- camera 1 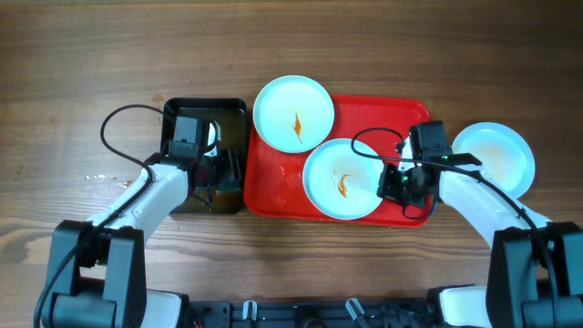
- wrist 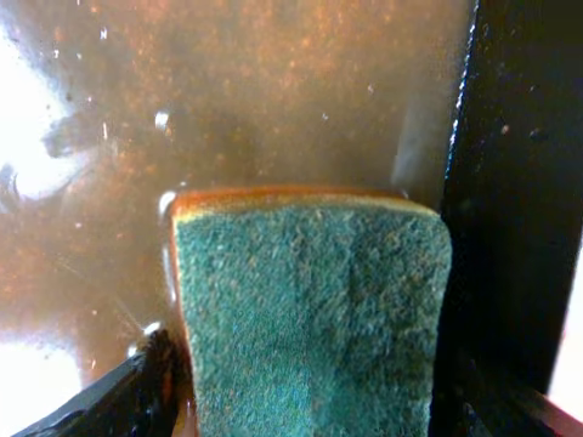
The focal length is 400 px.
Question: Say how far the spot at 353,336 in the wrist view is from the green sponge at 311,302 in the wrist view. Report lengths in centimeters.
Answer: ~1.2 centimeters

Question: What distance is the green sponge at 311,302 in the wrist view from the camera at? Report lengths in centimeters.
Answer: ~8.2 centimeters

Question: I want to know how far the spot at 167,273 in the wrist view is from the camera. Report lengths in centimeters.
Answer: ~9.4 centimeters

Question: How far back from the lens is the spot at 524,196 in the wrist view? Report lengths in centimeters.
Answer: ~8.5 centimeters

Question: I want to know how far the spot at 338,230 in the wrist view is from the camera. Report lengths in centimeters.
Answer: ~8.0 centimeters

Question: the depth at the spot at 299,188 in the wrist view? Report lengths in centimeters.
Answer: ~9.8 centimeters

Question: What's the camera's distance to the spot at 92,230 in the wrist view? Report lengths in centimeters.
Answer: ~8.9 centimeters

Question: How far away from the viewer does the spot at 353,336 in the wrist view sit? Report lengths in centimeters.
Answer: ~8.4 centimeters

